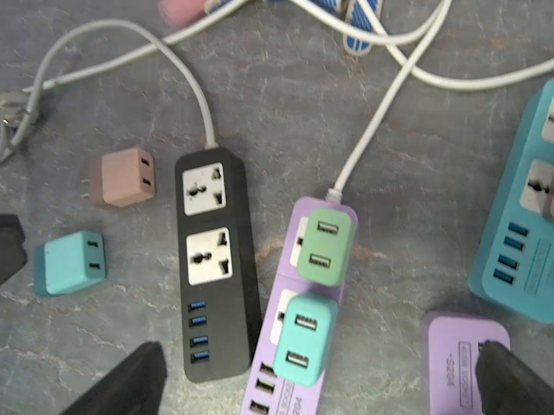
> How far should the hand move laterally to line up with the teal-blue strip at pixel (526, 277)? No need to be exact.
Right 135 millimeters
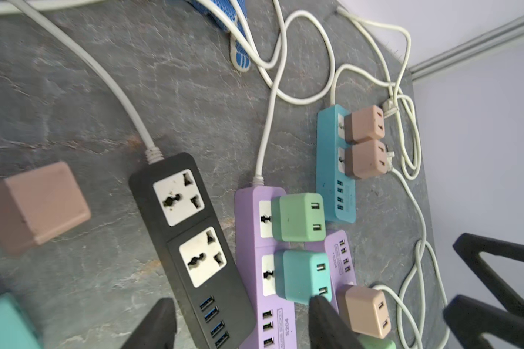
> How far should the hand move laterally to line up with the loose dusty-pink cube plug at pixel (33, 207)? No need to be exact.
Left 121 millimeters
